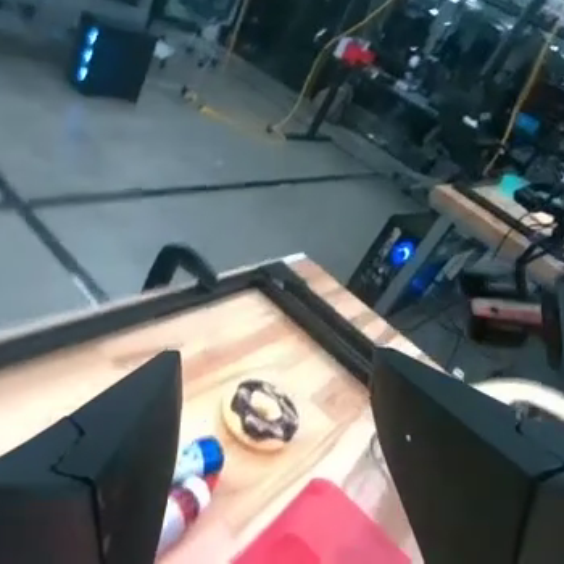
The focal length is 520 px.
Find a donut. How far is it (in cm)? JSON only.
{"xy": [258, 410], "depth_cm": 55.3}
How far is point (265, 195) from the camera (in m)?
3.67
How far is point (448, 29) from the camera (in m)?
4.26
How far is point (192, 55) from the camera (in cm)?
549.9
